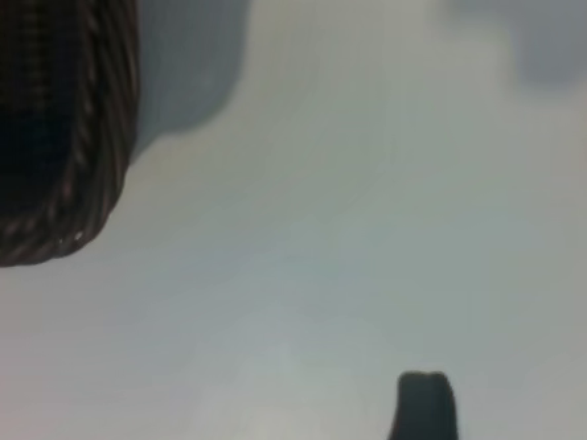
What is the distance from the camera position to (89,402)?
33.0 cm

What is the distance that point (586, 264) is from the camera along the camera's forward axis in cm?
29.2

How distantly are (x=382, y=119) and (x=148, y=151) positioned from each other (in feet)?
0.354

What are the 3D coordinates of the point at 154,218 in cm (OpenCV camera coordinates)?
(-6.4, -0.1, 31.9)

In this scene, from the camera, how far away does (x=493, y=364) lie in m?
0.299

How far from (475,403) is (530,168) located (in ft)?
0.355

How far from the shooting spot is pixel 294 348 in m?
0.312

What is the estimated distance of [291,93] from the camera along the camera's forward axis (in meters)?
0.304

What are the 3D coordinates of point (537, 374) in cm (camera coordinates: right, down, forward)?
(10.8, 6.9, 29.7)

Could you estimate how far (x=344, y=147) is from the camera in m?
0.299

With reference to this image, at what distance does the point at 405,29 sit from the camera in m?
0.293

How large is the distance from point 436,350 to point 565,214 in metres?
0.083

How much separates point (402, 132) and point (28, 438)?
226 millimetres

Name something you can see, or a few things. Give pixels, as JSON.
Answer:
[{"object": "basket", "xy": [89, 109]}]

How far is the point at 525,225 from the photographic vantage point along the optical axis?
0.296 metres
